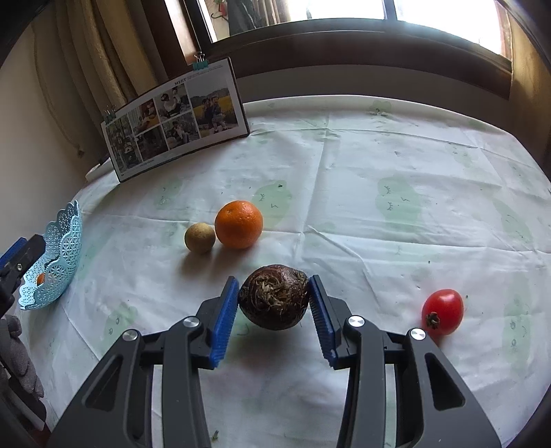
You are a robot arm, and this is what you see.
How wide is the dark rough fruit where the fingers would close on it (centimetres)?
about 3.8 cm
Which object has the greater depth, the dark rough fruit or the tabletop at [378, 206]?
the tabletop
